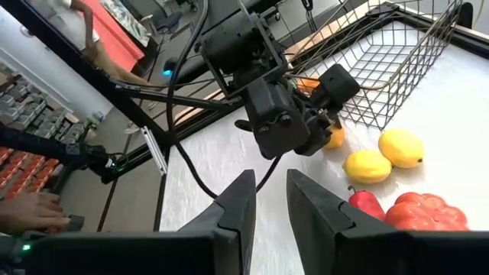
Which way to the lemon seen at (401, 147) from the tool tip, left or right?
right
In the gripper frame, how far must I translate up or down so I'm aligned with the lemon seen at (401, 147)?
down: 8.0 centimetres
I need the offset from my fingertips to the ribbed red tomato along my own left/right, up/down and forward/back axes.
right: 18.2 centimetres, down: 11.8 centimetres and forward: 13.2 centimetres
